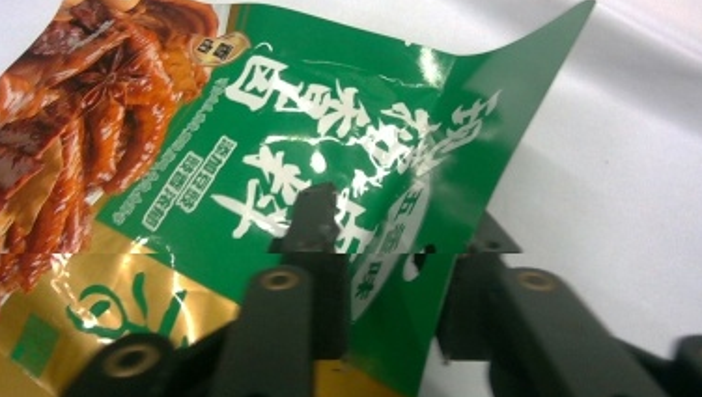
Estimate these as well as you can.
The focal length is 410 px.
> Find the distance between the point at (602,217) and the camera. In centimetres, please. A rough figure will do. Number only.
13
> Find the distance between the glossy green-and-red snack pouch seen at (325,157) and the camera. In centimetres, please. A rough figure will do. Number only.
13
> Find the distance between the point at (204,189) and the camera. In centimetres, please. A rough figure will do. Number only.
13
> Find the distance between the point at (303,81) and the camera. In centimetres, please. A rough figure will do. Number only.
14
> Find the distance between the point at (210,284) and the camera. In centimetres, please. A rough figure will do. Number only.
12
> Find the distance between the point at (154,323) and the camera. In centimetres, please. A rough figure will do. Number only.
12
